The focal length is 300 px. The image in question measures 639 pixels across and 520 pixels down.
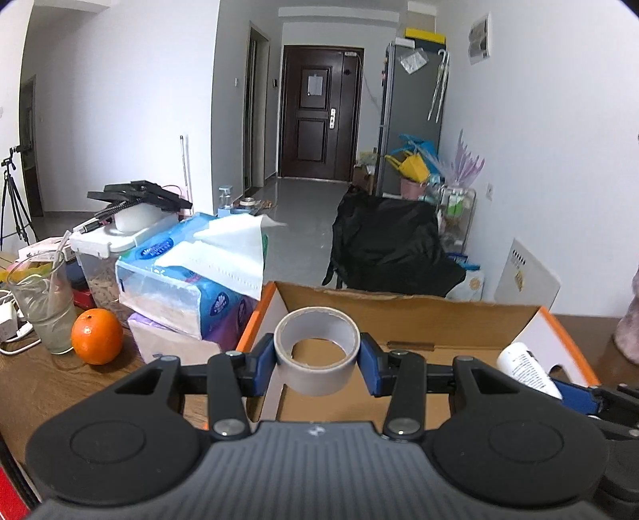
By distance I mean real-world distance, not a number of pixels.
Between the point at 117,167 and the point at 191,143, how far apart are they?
0.93 meters

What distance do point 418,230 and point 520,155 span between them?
68.0cm

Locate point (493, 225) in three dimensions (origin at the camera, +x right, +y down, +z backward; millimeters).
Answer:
(983, -234, -1462)

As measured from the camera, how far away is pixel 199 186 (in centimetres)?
246.6

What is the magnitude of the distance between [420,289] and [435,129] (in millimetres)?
1994

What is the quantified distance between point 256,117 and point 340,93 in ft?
4.58

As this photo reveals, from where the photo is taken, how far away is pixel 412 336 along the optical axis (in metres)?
0.33

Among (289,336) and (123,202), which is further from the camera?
(123,202)

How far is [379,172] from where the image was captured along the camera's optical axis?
109.68 inches

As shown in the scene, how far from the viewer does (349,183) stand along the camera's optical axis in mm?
4404

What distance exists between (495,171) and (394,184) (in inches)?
50.32

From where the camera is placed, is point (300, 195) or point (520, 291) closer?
point (520, 291)

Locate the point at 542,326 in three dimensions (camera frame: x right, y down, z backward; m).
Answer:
(0.271, 0.072, -0.282)

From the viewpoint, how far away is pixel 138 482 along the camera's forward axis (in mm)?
36

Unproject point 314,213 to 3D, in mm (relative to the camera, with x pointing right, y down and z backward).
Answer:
(-44, -564, -3138)

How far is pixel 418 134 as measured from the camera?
2521 mm

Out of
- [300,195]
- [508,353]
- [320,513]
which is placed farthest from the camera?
[300,195]

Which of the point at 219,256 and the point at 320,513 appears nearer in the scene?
the point at 320,513

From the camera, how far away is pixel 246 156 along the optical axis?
10.837ft

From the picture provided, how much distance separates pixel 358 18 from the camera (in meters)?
3.11

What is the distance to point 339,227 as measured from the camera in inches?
51.22

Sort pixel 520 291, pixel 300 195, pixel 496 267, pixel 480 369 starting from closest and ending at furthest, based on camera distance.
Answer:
1. pixel 480 369
2. pixel 520 291
3. pixel 496 267
4. pixel 300 195

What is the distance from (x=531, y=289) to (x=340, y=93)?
397.2 cm
